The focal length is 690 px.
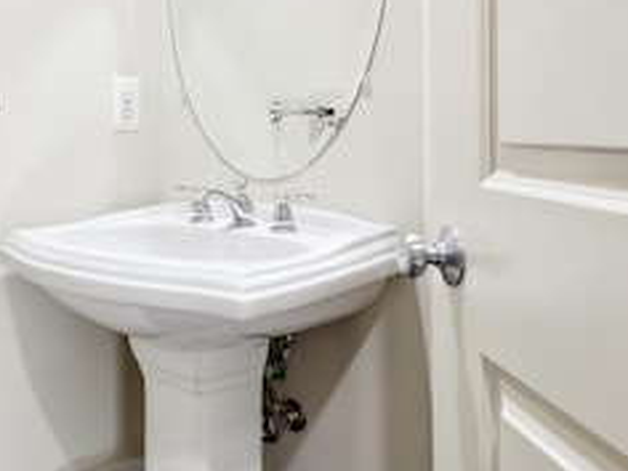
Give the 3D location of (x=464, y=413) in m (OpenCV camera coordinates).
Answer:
(0.15, 0.19, 0.87)

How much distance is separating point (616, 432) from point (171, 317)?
1.97 ft

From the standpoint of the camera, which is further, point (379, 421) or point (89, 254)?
point (379, 421)

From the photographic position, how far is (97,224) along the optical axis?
135 cm

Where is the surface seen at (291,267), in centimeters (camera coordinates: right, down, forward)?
(-4, 4, 106)

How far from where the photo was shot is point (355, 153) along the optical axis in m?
1.35

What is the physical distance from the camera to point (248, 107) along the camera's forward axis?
4.80ft

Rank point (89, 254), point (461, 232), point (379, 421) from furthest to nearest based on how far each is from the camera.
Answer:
point (379, 421), point (89, 254), point (461, 232)

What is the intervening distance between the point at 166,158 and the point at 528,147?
3.45 ft

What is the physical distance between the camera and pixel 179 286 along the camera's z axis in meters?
1.00

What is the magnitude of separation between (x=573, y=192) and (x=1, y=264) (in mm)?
1042

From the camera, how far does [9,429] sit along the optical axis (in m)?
1.35

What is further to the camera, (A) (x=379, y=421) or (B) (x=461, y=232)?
(A) (x=379, y=421)

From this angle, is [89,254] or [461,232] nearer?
[461,232]

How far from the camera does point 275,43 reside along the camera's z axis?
55.8 inches

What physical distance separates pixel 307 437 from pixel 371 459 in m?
0.14

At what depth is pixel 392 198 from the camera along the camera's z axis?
4.31ft

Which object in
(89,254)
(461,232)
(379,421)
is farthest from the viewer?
(379,421)

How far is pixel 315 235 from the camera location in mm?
1319

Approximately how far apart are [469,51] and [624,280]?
290 mm

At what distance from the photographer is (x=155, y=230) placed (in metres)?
1.39

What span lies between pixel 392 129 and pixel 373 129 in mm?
39

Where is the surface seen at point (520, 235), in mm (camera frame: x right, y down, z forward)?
(175, -7, 721)
